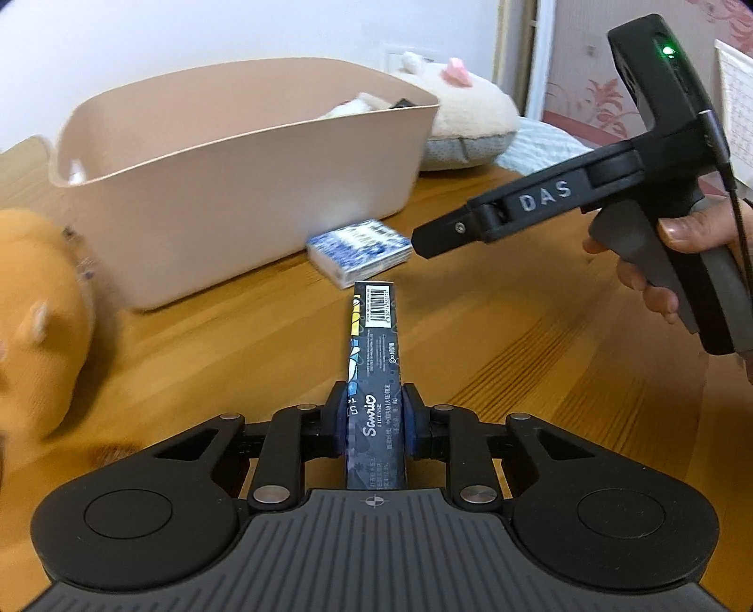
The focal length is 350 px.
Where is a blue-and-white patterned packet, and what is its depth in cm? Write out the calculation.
Position in the image: (359, 252)
Edge pixels: (316, 269), (397, 232)
Size in the image = √((397 - 316)² + (269 - 232)²) = 89 px
True size ≈ 6.5 cm
Distance = focal length × true size / size in the image = 350 × 6.5 / 89 = 25.6 cm
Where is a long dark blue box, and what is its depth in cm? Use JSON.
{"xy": [373, 349], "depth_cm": 15.4}
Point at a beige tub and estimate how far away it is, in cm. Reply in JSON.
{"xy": [226, 188], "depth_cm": 16.7}
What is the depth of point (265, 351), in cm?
20.0
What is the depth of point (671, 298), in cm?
14.7
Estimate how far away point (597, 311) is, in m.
0.242
